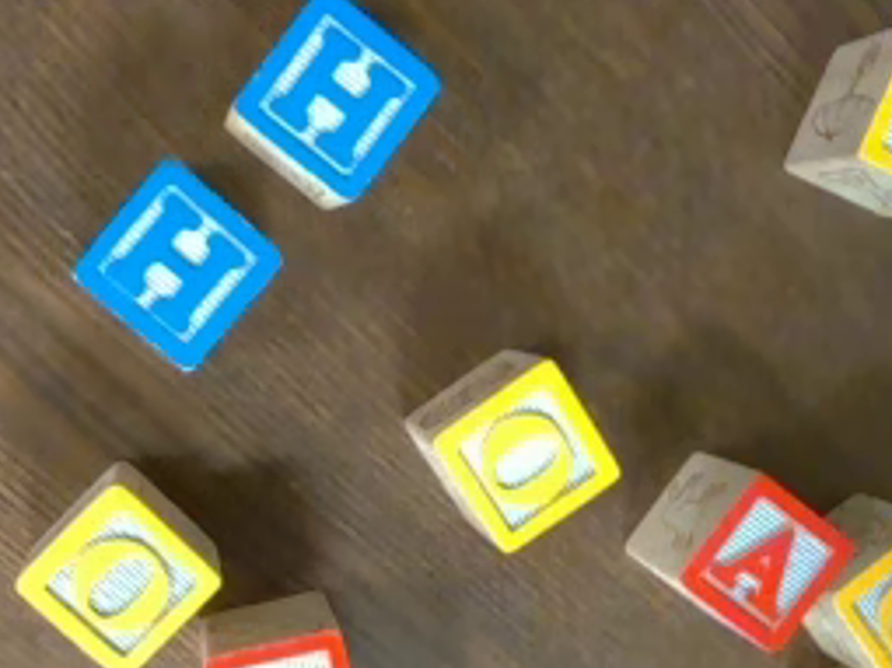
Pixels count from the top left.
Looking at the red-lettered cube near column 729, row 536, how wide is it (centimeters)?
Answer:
3.9 cm
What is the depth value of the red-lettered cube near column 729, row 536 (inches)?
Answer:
9.5 in
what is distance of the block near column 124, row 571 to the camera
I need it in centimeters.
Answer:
22.9 cm
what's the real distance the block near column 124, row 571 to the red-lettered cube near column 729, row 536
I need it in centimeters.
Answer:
12.8 cm
